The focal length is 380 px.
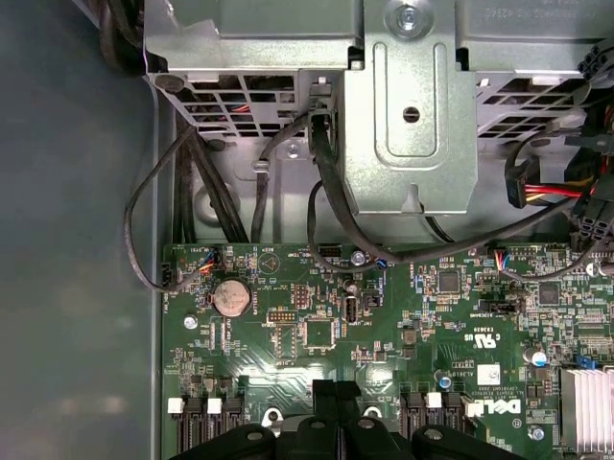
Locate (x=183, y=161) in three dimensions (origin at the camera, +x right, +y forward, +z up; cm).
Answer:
(-7.4, 22.8, 4.4)

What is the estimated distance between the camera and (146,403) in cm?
19.8

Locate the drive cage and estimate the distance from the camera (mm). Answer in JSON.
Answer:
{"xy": [413, 144], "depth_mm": 135}

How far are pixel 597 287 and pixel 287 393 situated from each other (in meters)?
0.188

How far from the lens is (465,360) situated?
0.703 feet

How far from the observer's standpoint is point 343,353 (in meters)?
0.214

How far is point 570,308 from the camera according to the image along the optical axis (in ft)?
0.708

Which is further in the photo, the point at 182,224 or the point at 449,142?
the point at 182,224

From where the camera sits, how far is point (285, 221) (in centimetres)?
23.1

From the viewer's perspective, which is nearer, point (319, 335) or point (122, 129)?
point (122, 129)

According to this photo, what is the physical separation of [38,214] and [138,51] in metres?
0.087

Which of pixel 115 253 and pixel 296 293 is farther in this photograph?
pixel 296 293

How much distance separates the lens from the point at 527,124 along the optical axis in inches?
7.84

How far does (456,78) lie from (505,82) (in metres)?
0.028

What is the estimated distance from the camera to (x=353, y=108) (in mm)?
136

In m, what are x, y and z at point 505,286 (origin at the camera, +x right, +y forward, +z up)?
(0.114, 0.216, -0.029)

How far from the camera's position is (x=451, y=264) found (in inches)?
8.53

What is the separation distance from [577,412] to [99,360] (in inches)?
9.49
